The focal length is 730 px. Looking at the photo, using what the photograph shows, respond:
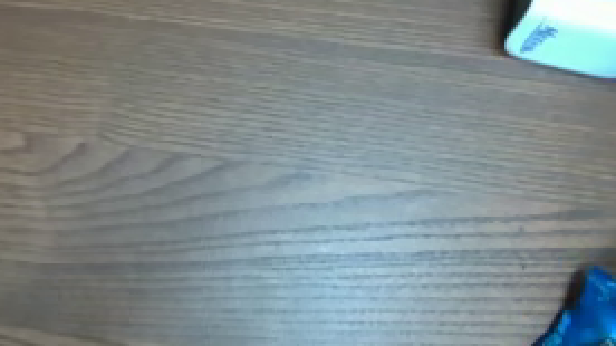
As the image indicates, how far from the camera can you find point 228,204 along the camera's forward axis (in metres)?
0.46

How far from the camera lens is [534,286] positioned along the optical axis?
0.48 metres

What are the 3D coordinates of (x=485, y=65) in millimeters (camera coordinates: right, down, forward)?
(116, -71, 505)

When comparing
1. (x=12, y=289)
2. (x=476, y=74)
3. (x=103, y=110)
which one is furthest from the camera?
(x=476, y=74)

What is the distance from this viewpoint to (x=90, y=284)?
440 millimetres

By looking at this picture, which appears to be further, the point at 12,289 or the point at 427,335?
the point at 427,335

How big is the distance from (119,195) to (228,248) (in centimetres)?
7.8

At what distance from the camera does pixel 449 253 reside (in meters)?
0.48

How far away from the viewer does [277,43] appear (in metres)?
0.49

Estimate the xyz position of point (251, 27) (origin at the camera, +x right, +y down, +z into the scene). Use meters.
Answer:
(-0.040, -0.097, 0.488)

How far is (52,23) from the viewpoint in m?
0.47

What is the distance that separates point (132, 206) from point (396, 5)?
223 mm

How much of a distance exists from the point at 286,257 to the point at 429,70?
0.519 ft

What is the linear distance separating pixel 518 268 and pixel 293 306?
0.14m

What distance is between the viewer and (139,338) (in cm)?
43.8

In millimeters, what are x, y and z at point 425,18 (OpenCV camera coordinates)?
(77, -104, 506)

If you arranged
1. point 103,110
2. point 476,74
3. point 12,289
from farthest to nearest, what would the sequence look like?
1. point 476,74
2. point 103,110
3. point 12,289

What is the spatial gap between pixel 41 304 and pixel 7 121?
0.12 m

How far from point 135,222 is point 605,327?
0.949 feet

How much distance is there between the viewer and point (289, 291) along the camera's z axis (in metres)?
0.46

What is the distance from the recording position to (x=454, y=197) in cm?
48.4

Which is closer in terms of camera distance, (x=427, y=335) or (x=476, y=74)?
(x=427, y=335)

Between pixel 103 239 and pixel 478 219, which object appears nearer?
pixel 103 239
